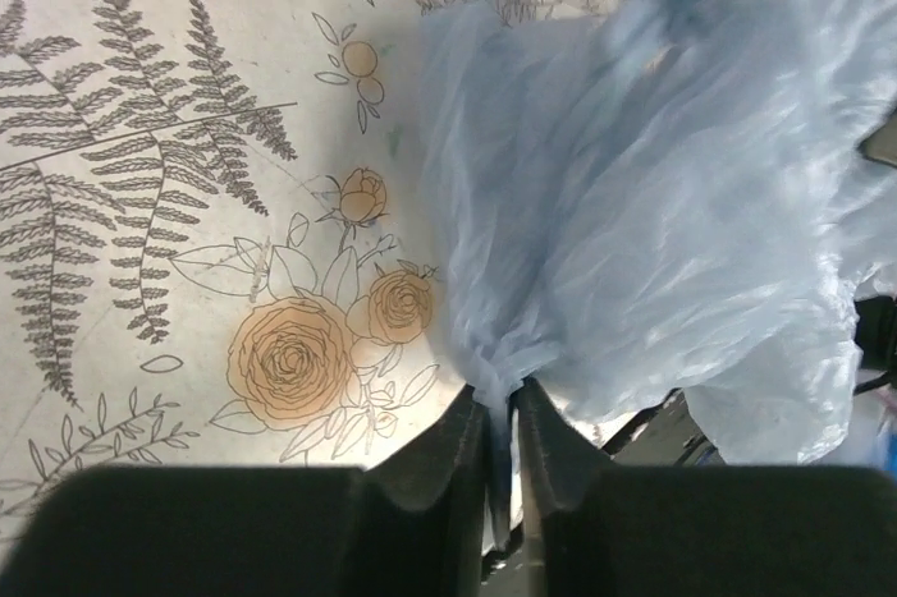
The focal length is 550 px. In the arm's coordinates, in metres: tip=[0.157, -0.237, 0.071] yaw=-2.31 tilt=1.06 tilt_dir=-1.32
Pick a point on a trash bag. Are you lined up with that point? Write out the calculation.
Trash bag: pixel (655, 197)
Spot straight below the gripper: (387, 358)
Error right in the picture ≈ 0.029 m
Error up in the picture ≈ 0.050 m
Picture right, in the arm's axes = (cos(yaw), sin(yaw)) = (cos(-2.31), sin(-2.31)) = (-0.674, -0.739)
Picture up, in the arm's axes = (-sin(yaw), cos(yaw)) = (0.739, -0.674)
Move = error right × picture right + error up × picture up = 0.029 × (-0.674, -0.739) + 0.050 × (0.739, -0.674) = (0.017, -0.055) m
New position = tip + move = (0.157, -0.237) + (0.017, -0.055) = (0.174, -0.292) m
Distance to move = √(0.017² + (-0.055)²) = 0.058 m
Lined up (within 0.02 m)? 0.058 ≥ 0.02, so no
